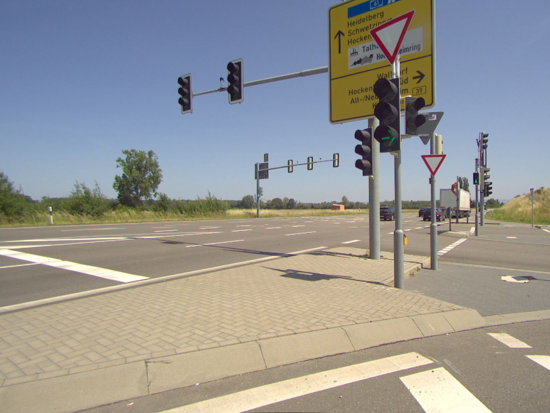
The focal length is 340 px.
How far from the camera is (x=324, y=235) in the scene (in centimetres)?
1524

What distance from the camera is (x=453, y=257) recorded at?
9.54m

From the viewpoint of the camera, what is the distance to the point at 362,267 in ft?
22.8

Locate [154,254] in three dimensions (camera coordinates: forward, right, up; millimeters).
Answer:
(9149, -3197, -1237)

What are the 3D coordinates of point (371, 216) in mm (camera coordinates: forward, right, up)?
(8559, 2479, -251)

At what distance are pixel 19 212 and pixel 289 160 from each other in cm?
2374

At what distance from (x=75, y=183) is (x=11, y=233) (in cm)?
1329

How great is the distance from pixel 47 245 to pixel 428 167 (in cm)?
1129

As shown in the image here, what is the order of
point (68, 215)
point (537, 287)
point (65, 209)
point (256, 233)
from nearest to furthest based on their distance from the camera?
point (537, 287) < point (256, 233) < point (68, 215) < point (65, 209)

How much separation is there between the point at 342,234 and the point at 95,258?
1053 centimetres

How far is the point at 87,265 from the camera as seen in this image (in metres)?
7.66

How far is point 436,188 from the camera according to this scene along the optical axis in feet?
150

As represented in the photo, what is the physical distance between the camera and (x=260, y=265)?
687 cm

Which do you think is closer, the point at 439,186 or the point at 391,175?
the point at 391,175

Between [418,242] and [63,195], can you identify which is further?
[63,195]

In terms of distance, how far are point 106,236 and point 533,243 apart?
16983 millimetres

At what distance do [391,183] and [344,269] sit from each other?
1971 millimetres

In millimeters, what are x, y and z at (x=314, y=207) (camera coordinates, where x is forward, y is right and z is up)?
(57055, 6736, -179)

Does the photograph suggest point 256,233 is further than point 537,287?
Yes

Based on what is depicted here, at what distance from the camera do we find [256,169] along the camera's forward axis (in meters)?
39.2

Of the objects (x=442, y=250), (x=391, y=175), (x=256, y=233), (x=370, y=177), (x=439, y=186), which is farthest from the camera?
(x=439, y=186)

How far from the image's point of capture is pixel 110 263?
784 cm

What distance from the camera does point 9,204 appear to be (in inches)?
848
